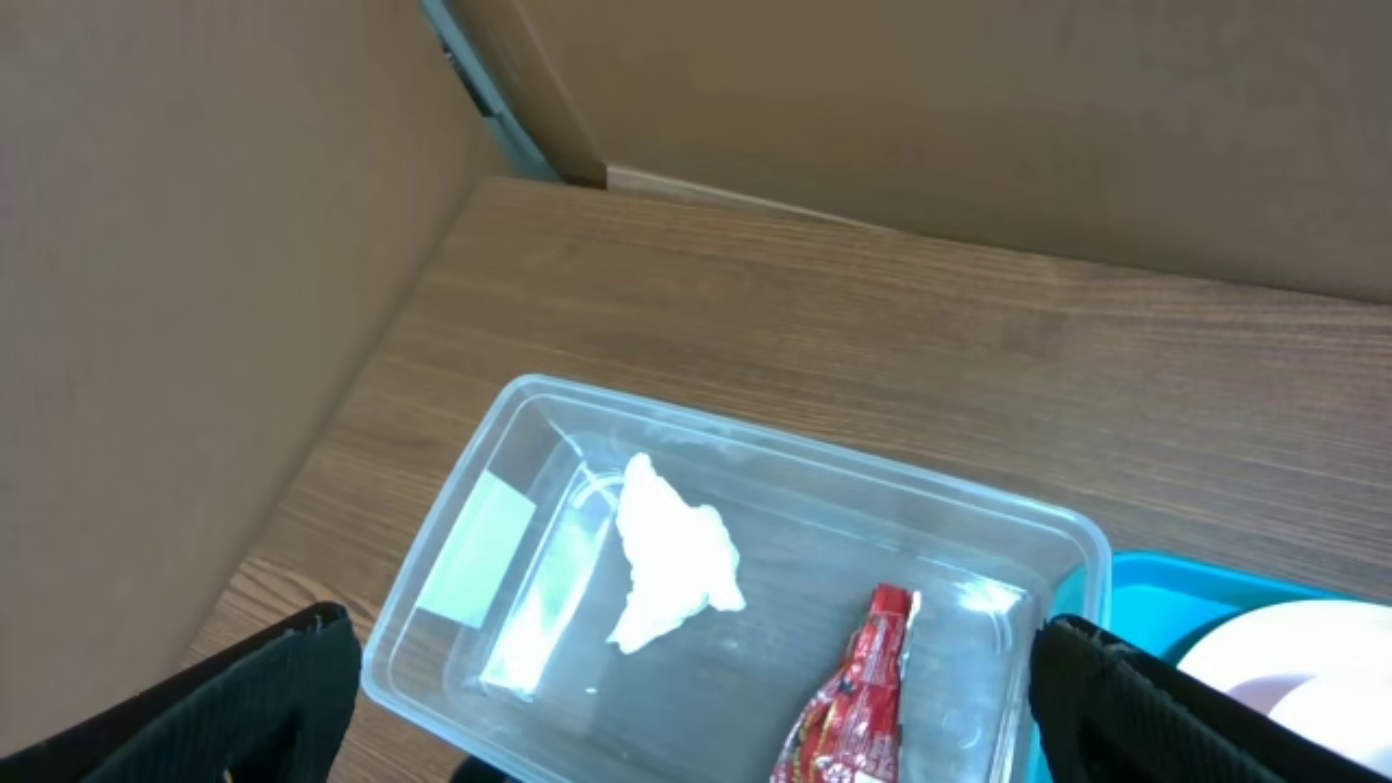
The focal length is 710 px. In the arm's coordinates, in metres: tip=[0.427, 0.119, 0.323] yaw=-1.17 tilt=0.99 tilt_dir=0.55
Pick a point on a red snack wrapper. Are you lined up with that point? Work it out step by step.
Red snack wrapper: pixel (842, 740)
Going straight down, the gripper lands at: (822, 753)
Gap right in the picture ≈ 0.011 m
Gap up in the picture ≈ 0.005 m
Picture right, in the arm's axes = (cos(yaw), sin(yaw)) = (cos(-1.17), sin(-1.17)) = (0.390, -0.921)
Picture up, in the arm's axes = (-sin(yaw), cos(yaw)) = (0.921, 0.390)
Move = gap right × picture right + gap up × picture up = 0.011 × (0.390, -0.921) + 0.005 × (0.921, 0.390) = (0.009, -0.008) m
New position = tip + move = (0.427, 0.119) + (0.009, -0.008) = (0.436, 0.111) m
Length of the move = √(0.009² + (-0.008)²) = 0.012 m
Lined up (within 0.02 m)? 0.012 < 0.02, so yes
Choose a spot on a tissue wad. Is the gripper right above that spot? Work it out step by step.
Tissue wad: pixel (679, 551)
Going straight down, the gripper lands at: (822, 753)
Gap right in the picture ≈ -0.068 m
Gap up in the picture ≈ 0.098 m
Picture right, in the arm's axes = (cos(yaw), sin(yaw)) = (cos(-1.17), sin(-1.17)) = (0.390, -0.921)
Picture up, in the arm's axes = (-sin(yaw), cos(yaw)) = (0.921, 0.390)
Move = gap right × picture right + gap up × picture up = -0.068 × (0.390, -0.921) + 0.098 × (0.921, 0.390) = (0.064, 0.101) m
New position = tip + move = (0.427, 0.119) + (0.064, 0.101) = (0.491, 0.220) m
Length of the move = √(0.064² + 0.101²) = 0.120 m
Lined up (within 0.02 m)? 0.120 ≥ 0.02, so no
